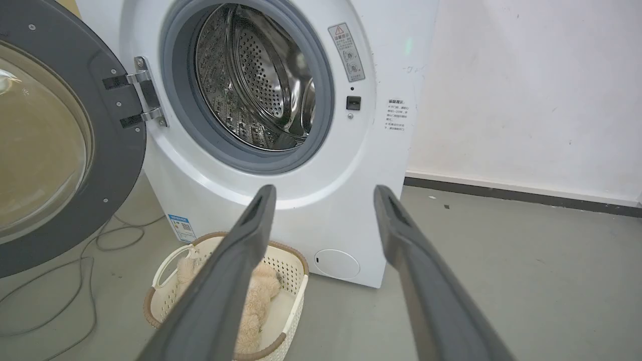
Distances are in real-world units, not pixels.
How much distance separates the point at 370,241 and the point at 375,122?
0.264 m

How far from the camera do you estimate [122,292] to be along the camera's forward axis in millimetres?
648

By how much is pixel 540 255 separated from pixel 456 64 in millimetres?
627

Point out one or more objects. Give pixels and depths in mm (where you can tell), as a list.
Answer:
- machine (281, 151)
- white wall (526, 91): 718 mm

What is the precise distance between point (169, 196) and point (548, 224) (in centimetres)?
119.1

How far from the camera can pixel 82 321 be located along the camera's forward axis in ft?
1.897

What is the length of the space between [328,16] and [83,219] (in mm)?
563

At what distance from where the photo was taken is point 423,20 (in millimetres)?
296

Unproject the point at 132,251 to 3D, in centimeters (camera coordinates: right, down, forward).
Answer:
(-59.2, 23.2, 76.9)

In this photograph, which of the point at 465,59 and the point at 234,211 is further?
the point at 465,59

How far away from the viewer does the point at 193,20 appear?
0.407 metres

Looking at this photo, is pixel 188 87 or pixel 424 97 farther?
pixel 424 97

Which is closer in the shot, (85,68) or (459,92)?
(85,68)

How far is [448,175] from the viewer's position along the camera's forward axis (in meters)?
0.928

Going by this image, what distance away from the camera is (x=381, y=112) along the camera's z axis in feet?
1.211

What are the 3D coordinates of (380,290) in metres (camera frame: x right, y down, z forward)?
(0.162, 0.291, 0.637)

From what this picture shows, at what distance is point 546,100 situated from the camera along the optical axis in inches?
28.12

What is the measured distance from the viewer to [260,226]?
0.282 ft
